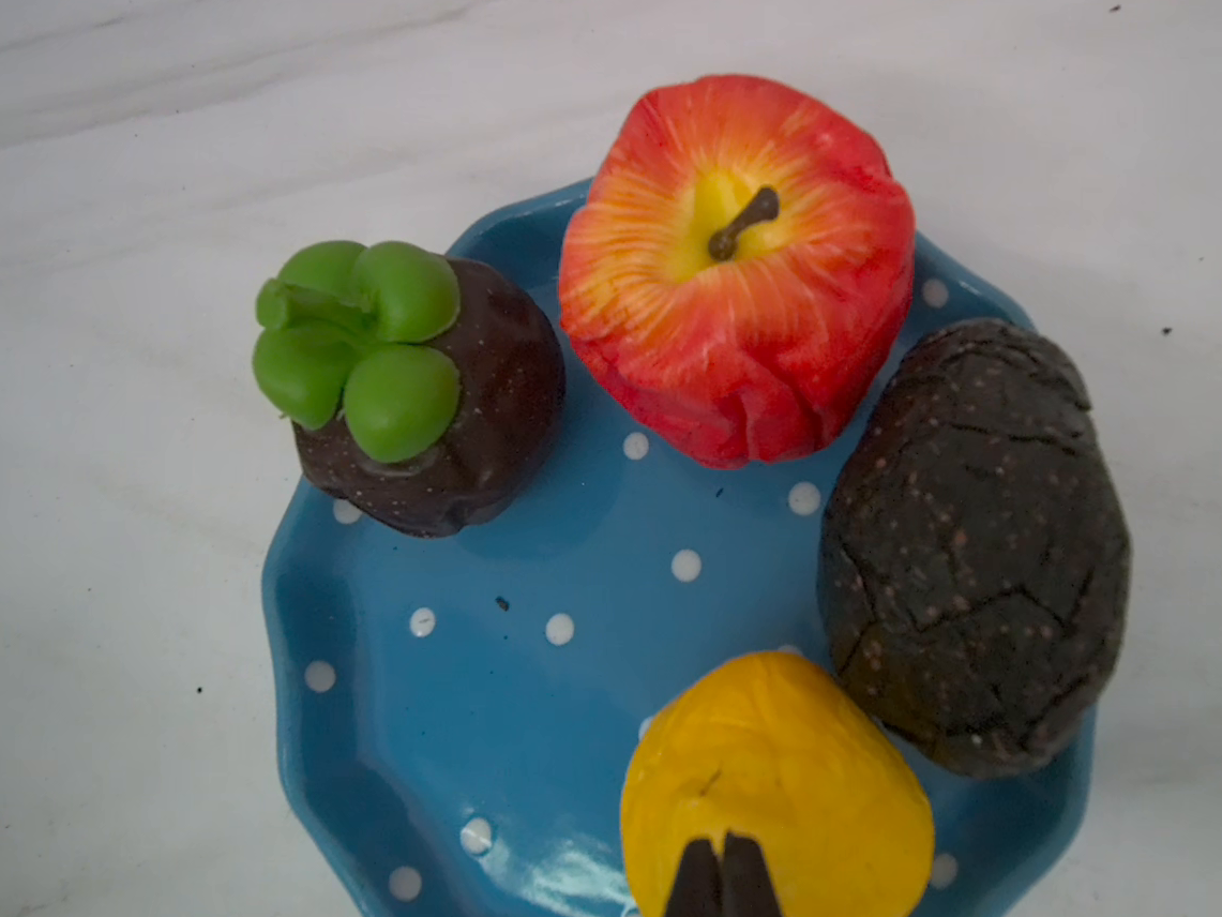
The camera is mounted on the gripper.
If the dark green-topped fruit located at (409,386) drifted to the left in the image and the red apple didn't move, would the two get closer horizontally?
no
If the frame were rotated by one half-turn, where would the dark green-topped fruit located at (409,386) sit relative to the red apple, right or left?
right
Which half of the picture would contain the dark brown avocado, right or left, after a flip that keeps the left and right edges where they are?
right
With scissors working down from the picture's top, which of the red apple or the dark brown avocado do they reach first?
the red apple
